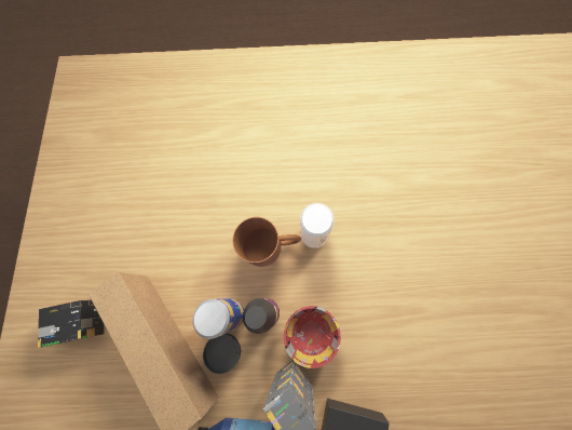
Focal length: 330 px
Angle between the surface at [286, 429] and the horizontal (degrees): 0°
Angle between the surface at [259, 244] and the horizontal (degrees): 0°
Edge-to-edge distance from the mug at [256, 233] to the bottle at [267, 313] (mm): 56 millimetres
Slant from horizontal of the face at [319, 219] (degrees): 0°
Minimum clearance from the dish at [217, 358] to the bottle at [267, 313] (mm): 39 millimetres
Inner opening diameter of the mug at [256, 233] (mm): 73 millimetres
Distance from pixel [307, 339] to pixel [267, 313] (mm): 134 millimetres
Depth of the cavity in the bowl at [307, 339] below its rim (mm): 48 millimetres
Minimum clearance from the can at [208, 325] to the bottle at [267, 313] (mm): 11 millimetres
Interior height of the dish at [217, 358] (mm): 14 millimetres
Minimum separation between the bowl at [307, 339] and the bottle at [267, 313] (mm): 16 millimetres
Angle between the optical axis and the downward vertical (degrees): 14°
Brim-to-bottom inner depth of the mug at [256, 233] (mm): 87 millimetres
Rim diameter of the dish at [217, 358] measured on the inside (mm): 59 millimetres
